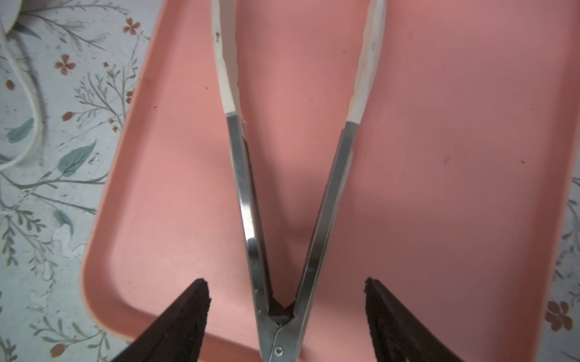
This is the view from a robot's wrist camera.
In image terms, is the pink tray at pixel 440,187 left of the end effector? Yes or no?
No
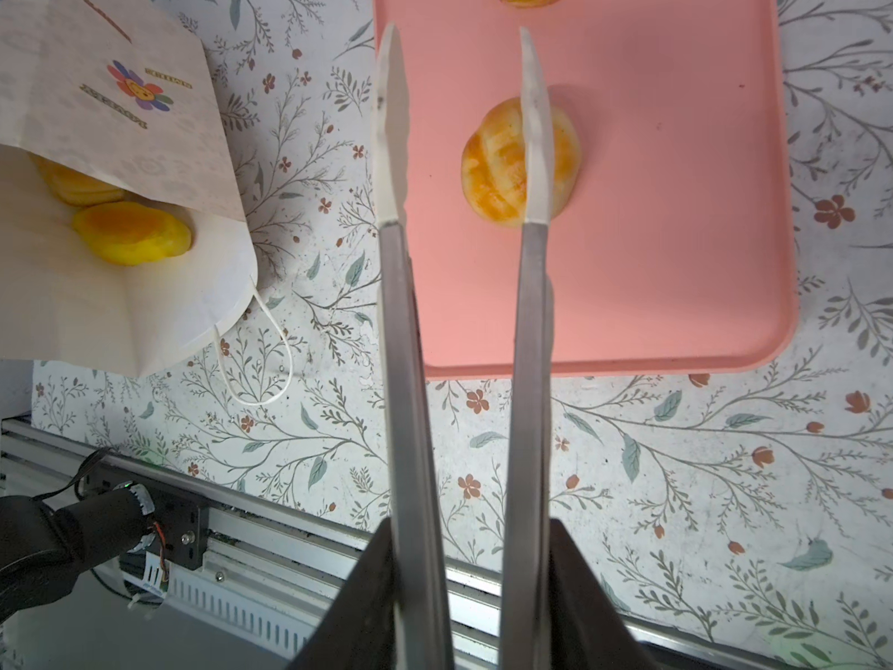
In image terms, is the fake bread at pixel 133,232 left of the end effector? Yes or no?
Yes
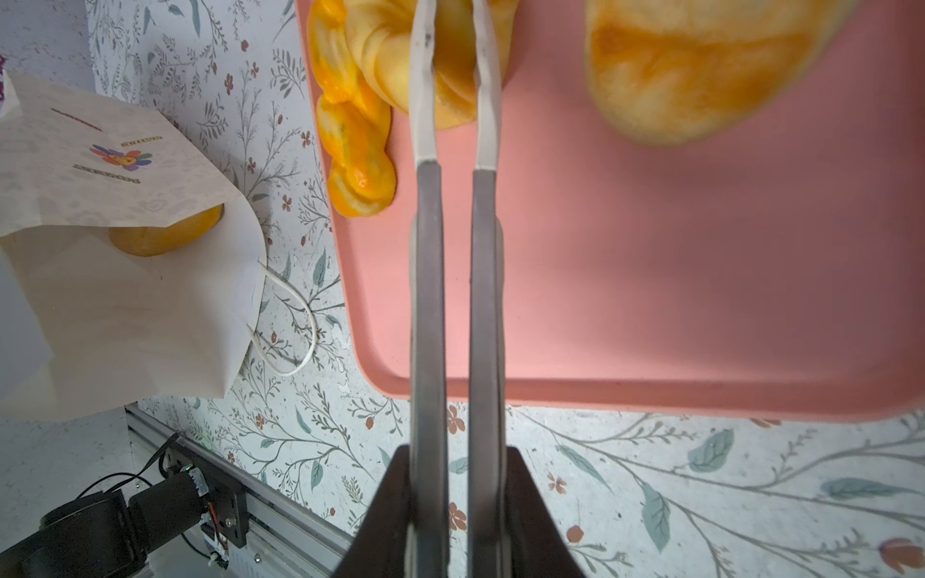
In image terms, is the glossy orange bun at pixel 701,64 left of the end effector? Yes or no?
No
